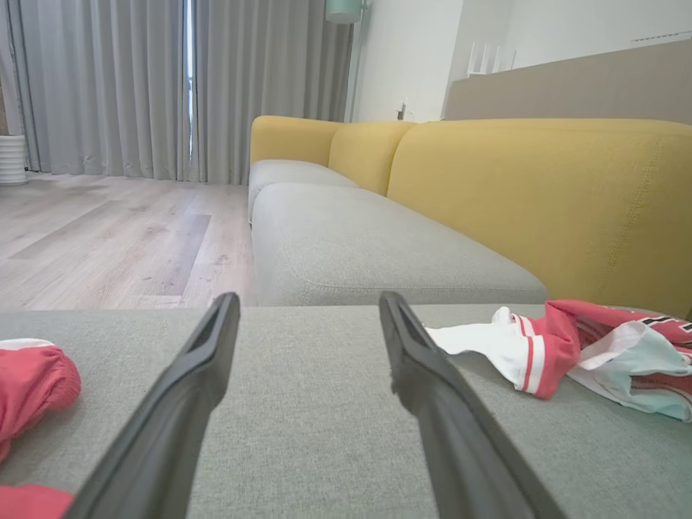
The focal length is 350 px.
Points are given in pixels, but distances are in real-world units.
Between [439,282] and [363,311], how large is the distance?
0.949ft

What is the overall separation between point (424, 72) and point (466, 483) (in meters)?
2.284

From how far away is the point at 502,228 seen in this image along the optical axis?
0.972 metres

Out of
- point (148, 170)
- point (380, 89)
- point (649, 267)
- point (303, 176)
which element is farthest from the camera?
point (148, 170)

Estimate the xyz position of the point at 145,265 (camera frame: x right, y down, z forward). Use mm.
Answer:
(-809, 24, 1348)

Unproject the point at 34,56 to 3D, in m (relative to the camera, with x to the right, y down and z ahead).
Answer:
(-2.596, -1.719, 2.659)

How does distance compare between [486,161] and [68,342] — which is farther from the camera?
[486,161]

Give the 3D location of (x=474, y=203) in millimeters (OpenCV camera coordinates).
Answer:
(377, -164, 1093)

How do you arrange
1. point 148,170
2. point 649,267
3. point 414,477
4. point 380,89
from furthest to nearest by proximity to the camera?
point 148,170
point 380,89
point 649,267
point 414,477

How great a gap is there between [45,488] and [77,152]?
3806 millimetres

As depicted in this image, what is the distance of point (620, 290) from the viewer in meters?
0.734

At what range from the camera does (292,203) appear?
43.82 inches

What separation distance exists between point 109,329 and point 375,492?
0.935 ft

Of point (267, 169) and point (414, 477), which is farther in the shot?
point (267, 169)

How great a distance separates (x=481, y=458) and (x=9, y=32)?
4183mm

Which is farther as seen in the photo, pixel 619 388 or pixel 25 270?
pixel 25 270

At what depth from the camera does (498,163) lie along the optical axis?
39.89 inches

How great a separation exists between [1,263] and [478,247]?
1.662 m

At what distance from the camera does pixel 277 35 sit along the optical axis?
3171 millimetres

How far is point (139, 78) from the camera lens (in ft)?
9.691

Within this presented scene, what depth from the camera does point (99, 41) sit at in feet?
9.137

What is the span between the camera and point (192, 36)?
2.986 meters

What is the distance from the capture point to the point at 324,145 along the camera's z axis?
2712mm
